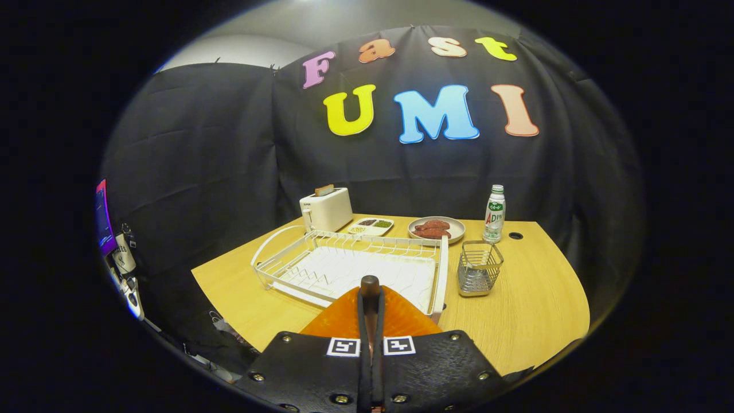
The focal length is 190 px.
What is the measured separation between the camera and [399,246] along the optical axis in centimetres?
54.9

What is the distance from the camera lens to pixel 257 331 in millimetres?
238

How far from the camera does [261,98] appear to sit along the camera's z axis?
823 mm

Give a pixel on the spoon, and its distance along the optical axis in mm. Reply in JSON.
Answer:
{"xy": [370, 285], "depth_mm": 118}

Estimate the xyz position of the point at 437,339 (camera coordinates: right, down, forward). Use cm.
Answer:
(2.9, 6.5, 6.2)

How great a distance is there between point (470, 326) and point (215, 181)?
1251 millimetres

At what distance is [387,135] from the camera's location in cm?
80.5

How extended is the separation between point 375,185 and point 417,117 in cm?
42.7

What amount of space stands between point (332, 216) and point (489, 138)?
0.75 meters

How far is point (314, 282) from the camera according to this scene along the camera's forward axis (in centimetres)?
40.2

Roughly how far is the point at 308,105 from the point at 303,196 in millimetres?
644

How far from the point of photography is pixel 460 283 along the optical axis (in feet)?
1.08

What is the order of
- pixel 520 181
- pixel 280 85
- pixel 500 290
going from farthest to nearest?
1. pixel 280 85
2. pixel 520 181
3. pixel 500 290

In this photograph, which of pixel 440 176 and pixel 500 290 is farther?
pixel 440 176

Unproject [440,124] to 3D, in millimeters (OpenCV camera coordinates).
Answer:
(295, -447, 696)

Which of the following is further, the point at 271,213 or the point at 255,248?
the point at 271,213

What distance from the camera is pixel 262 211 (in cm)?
105.3

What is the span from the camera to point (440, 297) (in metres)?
0.23
